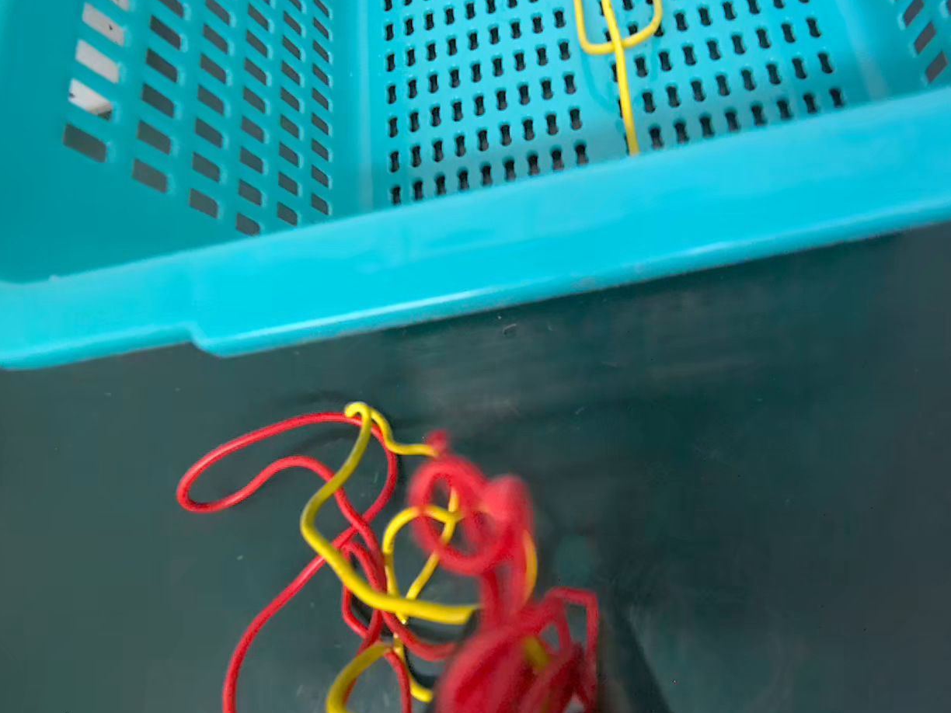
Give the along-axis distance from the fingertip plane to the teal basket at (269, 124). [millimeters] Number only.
116
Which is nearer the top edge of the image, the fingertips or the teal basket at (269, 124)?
the teal basket at (269, 124)
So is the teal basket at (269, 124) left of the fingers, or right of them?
left
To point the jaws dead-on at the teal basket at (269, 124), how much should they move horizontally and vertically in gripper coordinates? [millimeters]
left: 86 / up: 70
